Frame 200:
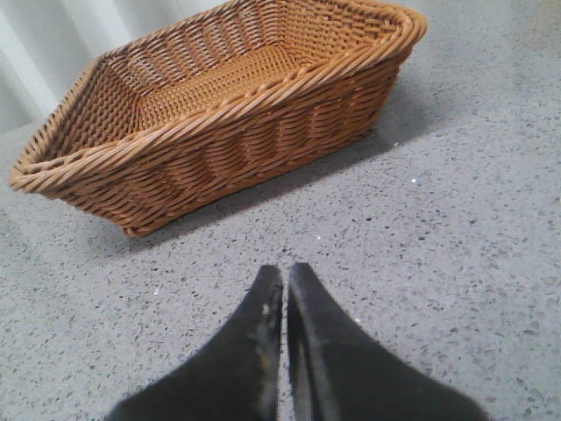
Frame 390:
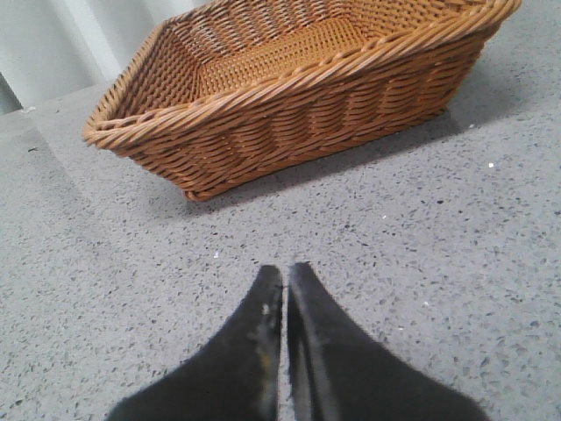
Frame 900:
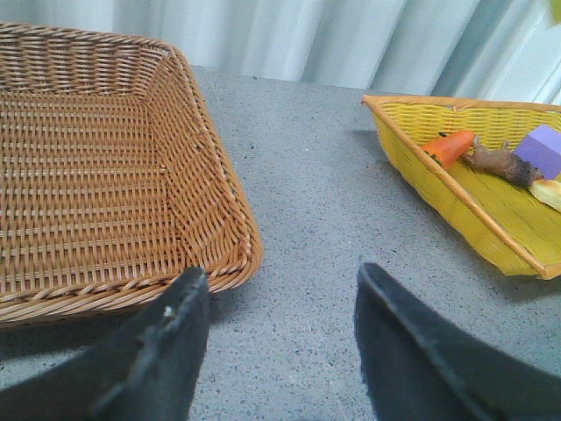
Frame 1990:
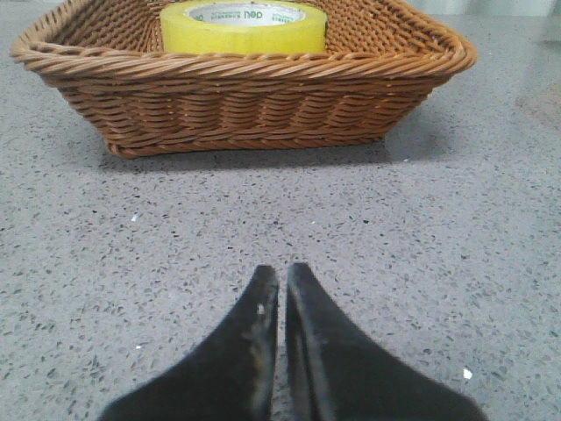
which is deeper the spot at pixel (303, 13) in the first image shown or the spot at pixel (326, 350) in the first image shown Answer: The spot at pixel (303, 13) in the first image shown, it's more distant.
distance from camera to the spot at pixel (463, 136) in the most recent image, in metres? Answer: Somewhere near 0.297m.
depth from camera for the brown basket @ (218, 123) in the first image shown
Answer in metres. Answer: Somewhere near 0.215m.
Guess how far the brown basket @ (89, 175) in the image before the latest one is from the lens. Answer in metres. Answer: Approximately 0.361m.
